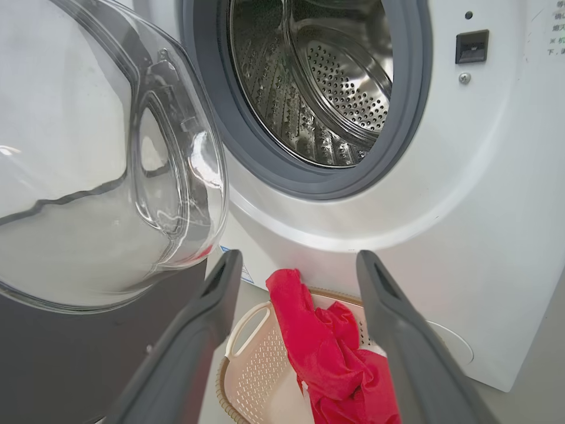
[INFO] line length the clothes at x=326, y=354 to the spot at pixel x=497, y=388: 25.7 cm
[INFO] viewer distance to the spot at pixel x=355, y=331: 44.5 cm
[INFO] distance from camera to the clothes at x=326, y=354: 37.7 cm
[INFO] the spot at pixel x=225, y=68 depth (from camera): 45.1 cm
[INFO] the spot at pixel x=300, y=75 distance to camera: 64.1 cm
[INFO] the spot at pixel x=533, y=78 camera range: 18.8 cm
